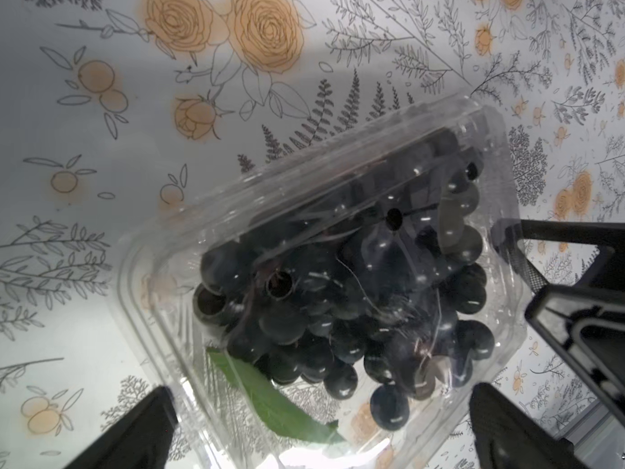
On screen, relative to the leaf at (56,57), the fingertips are lower.
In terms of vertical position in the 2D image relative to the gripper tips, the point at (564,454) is further down.
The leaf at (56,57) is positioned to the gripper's left.
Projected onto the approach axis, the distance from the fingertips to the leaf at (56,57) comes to 70 mm.
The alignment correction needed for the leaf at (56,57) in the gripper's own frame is 101 mm to the left and 89 mm up.
